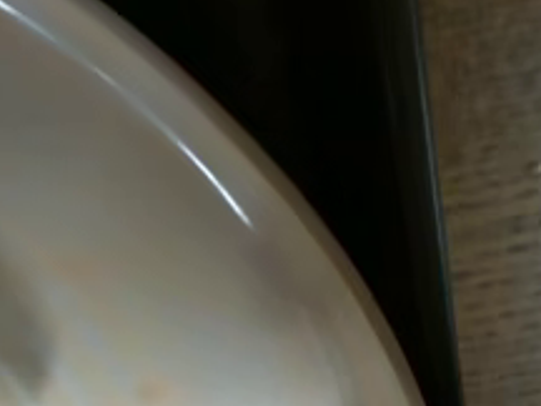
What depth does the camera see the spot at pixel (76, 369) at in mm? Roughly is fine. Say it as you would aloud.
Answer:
one hundred fifteen millimetres
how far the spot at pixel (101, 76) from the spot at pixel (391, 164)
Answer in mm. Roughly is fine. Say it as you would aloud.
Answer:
thirty-six millimetres
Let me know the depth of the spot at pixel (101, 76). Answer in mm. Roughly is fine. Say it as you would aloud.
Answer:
ninety-eight millimetres
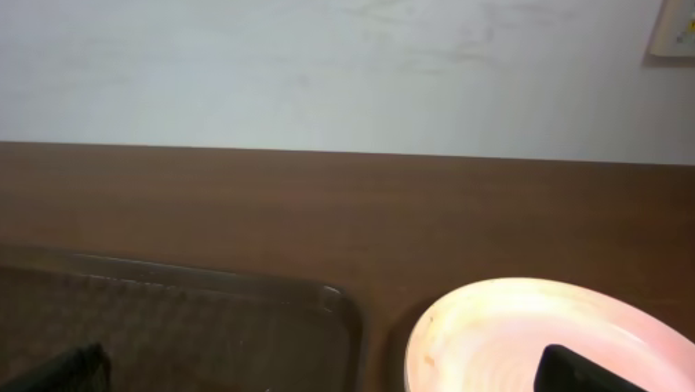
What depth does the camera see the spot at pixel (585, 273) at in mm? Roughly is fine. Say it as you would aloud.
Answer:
four hundred seventeen millimetres
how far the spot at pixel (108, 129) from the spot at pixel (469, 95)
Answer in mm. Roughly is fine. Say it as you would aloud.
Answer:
five hundred nine millimetres
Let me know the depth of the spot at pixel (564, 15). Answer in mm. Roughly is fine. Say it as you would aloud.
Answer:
five hundred fifty-five millimetres
